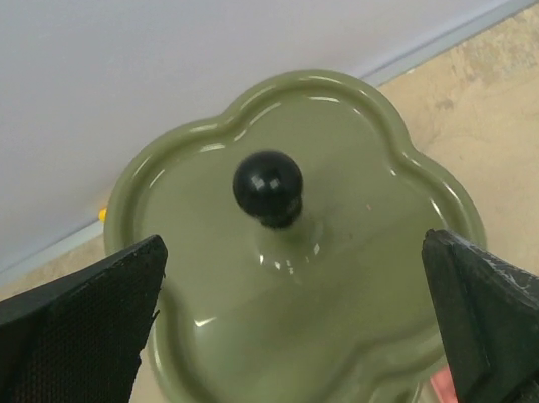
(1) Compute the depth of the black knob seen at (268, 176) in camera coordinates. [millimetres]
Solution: 173 millimetres
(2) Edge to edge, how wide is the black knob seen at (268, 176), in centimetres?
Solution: 2.8 centimetres
